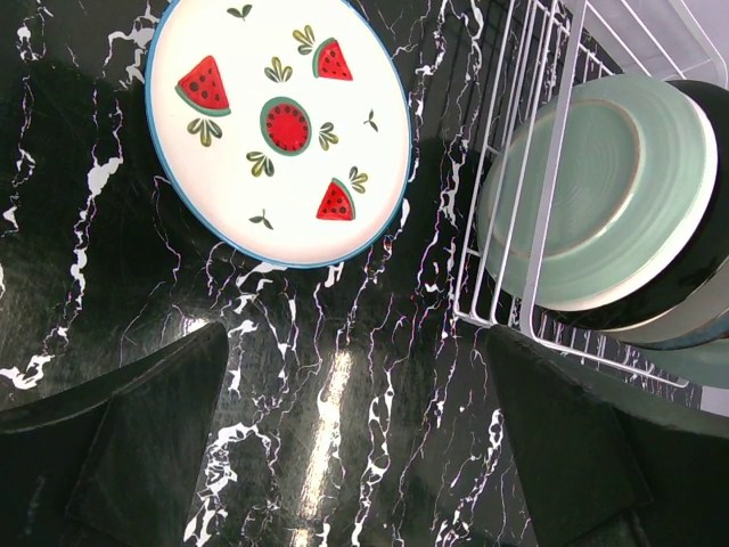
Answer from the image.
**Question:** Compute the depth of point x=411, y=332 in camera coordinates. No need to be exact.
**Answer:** Looks like 16 inches.

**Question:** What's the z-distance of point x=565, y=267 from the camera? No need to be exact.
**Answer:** Roughly 13 inches from the viewpoint.

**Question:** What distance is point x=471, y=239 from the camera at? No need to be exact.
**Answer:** I'd say 18 inches.

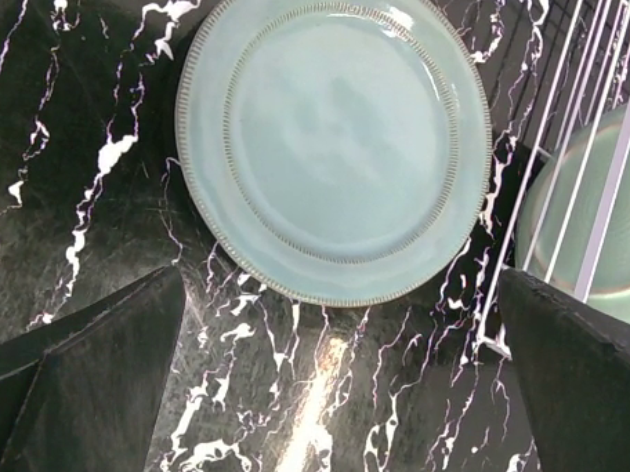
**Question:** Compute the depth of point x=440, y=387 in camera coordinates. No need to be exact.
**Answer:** Looks like 17 inches.

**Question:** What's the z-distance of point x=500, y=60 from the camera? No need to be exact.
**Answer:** Roughly 18 inches from the viewpoint.

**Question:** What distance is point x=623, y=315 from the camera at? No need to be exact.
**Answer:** I'd say 13 inches.

